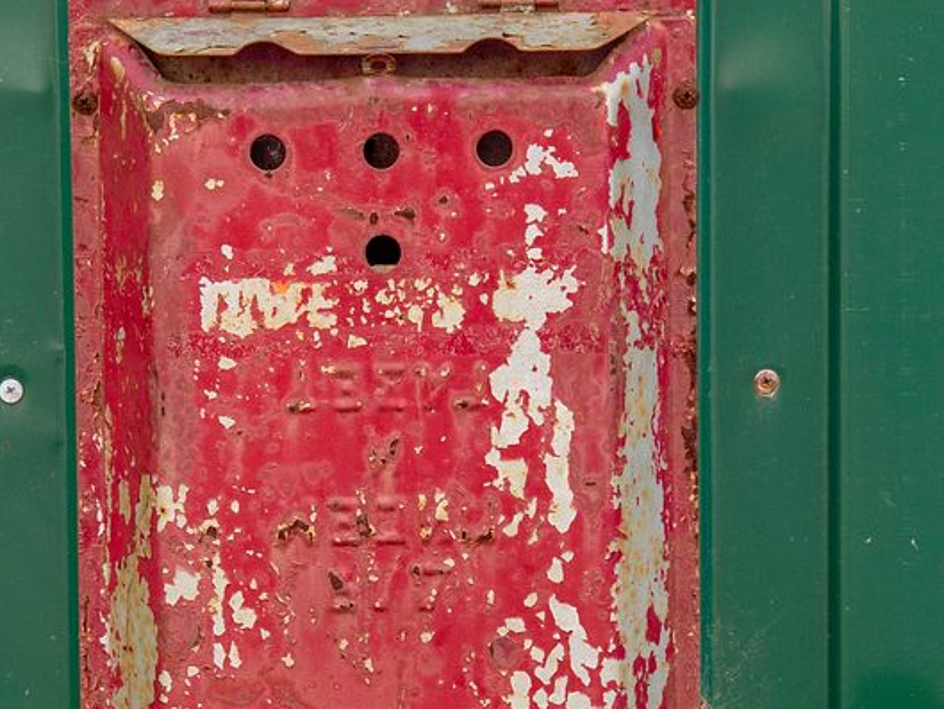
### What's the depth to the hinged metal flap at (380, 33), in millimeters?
938

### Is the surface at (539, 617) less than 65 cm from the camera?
No

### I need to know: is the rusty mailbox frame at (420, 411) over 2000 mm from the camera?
No

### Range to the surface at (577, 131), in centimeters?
91.5

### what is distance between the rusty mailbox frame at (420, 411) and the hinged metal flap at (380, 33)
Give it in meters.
0.154

